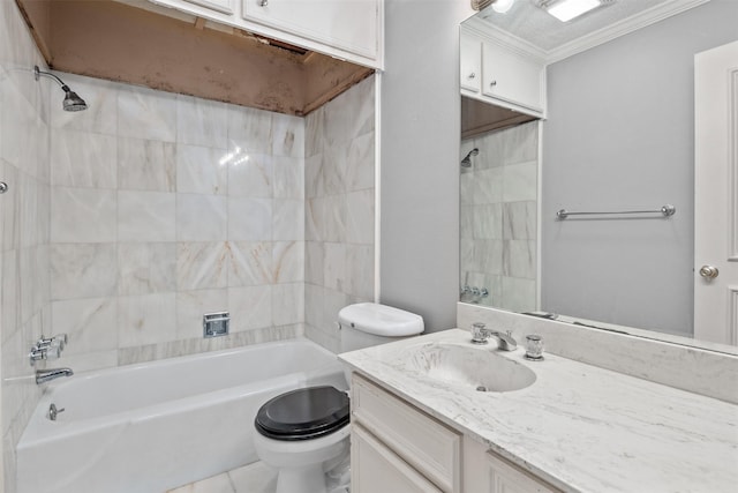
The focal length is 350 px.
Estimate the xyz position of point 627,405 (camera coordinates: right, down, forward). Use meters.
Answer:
(0.56, 0.34, 0.75)

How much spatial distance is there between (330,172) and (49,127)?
1479mm

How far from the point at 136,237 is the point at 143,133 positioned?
2.01 feet

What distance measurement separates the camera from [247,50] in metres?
2.37

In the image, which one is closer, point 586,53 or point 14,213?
point 586,53

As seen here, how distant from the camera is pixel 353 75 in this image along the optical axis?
1.98 m

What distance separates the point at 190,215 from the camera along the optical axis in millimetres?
2191

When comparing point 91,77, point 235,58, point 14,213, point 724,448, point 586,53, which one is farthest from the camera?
point 235,58

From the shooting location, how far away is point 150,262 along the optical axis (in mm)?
2084

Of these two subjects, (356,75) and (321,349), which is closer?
(356,75)

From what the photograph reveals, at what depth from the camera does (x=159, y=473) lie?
1.52 meters

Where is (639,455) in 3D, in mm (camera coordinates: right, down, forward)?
(447, 345, 574)

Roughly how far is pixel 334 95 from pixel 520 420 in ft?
6.71

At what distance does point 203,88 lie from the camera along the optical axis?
2221 millimetres

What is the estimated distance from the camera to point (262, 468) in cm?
172

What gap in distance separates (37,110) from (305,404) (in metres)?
1.79

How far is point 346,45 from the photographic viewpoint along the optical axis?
1713 millimetres

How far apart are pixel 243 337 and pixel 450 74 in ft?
6.66

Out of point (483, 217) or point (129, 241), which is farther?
point (129, 241)

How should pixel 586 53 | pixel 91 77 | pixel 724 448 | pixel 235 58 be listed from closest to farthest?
pixel 724 448, pixel 586 53, pixel 91 77, pixel 235 58

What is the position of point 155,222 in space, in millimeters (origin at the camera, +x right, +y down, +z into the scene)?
(-1285, -146, 2088)

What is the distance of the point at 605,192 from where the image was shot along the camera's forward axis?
0.99m

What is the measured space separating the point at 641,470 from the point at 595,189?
2.44ft
